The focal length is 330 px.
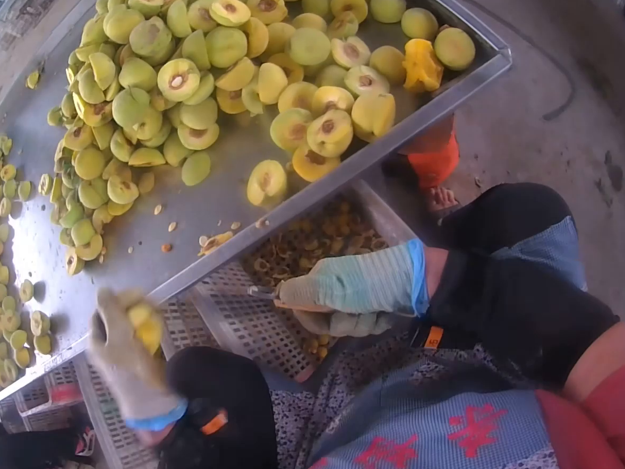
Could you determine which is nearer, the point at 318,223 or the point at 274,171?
the point at 274,171

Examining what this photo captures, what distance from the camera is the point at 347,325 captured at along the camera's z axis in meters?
0.293

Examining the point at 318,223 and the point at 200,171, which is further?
the point at 318,223

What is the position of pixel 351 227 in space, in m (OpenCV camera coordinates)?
(0.097, -0.017, 0.810)

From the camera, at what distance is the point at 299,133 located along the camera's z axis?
0.406 m

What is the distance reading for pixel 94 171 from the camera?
0.479m

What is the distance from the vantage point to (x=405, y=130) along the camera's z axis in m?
0.343

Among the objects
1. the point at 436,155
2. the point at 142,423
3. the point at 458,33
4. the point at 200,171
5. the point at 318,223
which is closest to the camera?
the point at 142,423

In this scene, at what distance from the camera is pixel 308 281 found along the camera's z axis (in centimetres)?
27.6

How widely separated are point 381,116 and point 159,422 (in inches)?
16.11

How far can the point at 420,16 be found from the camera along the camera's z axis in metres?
0.379

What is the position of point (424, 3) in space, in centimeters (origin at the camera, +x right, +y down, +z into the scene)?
(19.9, -35.2, 40.0)

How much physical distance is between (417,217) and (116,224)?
0.695 meters

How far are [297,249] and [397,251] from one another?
573 mm

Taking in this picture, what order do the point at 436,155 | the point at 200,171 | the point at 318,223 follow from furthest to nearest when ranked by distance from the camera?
1. the point at 318,223
2. the point at 436,155
3. the point at 200,171

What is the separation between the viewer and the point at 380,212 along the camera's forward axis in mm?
498

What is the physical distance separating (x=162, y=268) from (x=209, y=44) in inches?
13.62

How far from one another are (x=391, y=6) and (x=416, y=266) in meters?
0.399

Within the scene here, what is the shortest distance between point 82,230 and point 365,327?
1.751 feet

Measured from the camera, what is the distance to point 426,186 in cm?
74.3

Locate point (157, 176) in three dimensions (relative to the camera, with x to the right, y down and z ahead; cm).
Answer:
(-26.9, -10.3, 52.2)

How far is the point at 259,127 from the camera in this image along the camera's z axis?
1.553 ft

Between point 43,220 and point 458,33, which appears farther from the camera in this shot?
point 43,220
